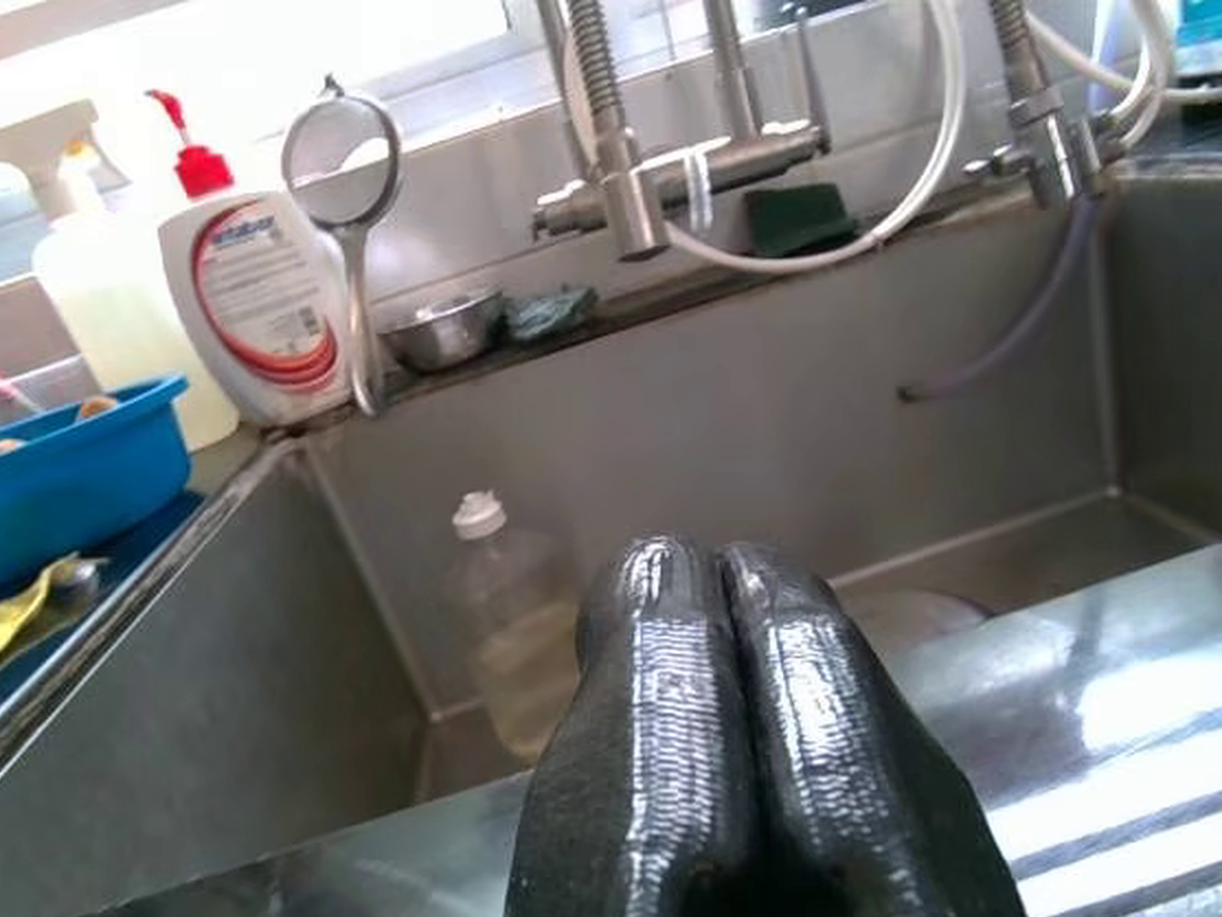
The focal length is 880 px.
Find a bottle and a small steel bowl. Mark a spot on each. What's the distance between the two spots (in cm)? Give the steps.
Bottle: pixel (99, 273), depth: about 51.5 cm
Small steel bowl: pixel (450, 330), depth: about 53.8 cm
Difference in the image plane: about 20.6 cm
Depth difference = 53.8 - 51.5 = 2.3 cm
Straight-line distance = sqrt(difference in the image plane^2 + depth difference^2) = sqrt(20.6^2 + 2.3^2) = 20.7 cm
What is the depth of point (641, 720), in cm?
6.3
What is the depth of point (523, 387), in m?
0.547
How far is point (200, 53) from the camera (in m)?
0.573
